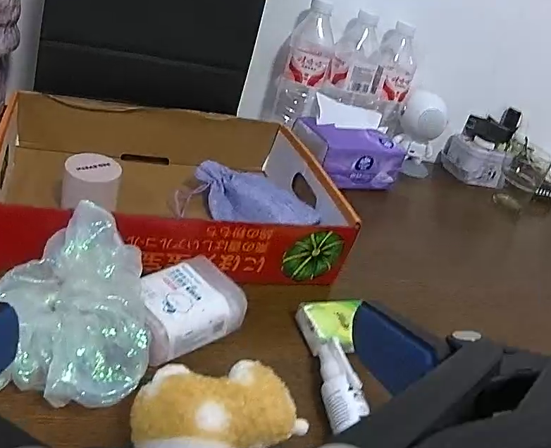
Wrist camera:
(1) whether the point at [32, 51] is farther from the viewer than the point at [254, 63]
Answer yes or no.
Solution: no
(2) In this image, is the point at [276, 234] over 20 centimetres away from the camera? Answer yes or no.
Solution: yes
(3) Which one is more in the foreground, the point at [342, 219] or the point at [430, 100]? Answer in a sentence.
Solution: In the depth comparison of the point at [342, 219] and the point at [430, 100], the closer one is the point at [342, 219].
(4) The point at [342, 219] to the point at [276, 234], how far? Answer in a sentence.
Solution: The direct distance between the point at [342, 219] and the point at [276, 234] works out to 8.5 centimetres.
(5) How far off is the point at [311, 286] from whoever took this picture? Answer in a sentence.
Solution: From where the picture was taken, the point at [311, 286] is about 50.5 centimetres away.
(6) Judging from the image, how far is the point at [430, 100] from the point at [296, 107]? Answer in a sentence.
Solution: The direct distance between the point at [430, 100] and the point at [296, 107] works out to 22.7 centimetres.
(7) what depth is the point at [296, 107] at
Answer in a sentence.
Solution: The depth at the point at [296, 107] is 73.9 centimetres.
